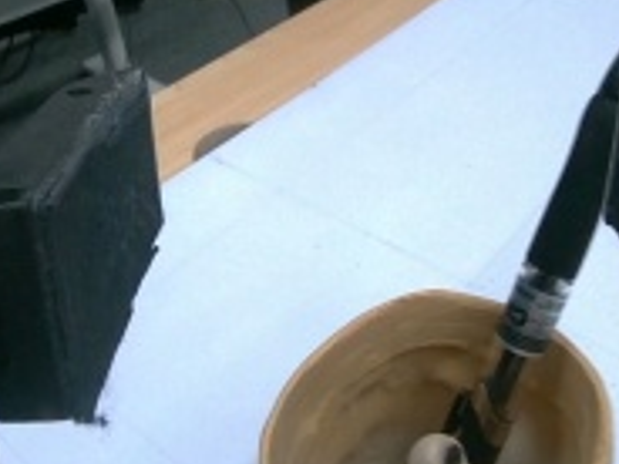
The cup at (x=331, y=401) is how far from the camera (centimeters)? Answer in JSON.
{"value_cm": 17.4}
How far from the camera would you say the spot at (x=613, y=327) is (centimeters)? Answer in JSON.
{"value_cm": 26.2}
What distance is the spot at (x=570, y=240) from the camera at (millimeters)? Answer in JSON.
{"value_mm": 152}
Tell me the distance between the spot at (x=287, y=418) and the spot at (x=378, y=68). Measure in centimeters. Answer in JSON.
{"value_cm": 28.9}
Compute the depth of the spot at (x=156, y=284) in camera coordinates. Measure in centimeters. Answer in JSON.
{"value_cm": 29.9}
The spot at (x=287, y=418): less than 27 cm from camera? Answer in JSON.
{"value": true}
